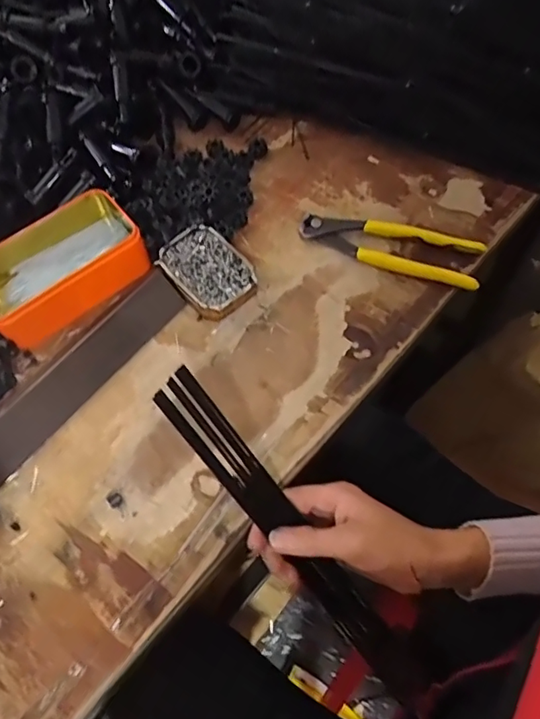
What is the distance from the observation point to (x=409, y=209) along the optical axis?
0.499 m

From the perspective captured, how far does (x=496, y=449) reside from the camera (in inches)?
25.17

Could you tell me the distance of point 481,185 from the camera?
51.0 centimetres

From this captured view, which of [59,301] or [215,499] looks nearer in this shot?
[215,499]

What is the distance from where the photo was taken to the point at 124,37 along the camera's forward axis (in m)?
0.534

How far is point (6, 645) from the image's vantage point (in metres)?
0.355

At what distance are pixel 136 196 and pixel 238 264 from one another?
13.1 centimetres

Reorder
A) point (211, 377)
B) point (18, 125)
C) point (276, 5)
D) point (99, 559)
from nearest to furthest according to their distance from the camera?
point (99, 559), point (211, 377), point (18, 125), point (276, 5)

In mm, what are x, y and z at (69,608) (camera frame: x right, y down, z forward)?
(-139, 174, 363)

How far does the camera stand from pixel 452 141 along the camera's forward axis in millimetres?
526

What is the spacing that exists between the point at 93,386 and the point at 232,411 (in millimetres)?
118

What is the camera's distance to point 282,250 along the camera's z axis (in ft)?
1.610

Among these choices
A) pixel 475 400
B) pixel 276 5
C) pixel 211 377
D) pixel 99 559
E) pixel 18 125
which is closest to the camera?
pixel 99 559

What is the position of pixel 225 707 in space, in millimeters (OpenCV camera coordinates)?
(-38, 299, 448)

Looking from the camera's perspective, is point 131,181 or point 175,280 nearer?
point 175,280

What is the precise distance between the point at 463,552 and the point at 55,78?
559 millimetres

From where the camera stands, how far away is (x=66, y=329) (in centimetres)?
46.2

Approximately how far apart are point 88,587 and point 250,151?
1.373 feet

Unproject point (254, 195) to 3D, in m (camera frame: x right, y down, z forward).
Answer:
(-0.016, -0.164, 0.522)

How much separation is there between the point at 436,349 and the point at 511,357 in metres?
0.477

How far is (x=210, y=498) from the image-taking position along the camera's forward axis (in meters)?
0.394

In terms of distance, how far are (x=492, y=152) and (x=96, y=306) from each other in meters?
0.409

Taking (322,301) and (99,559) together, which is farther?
(322,301)
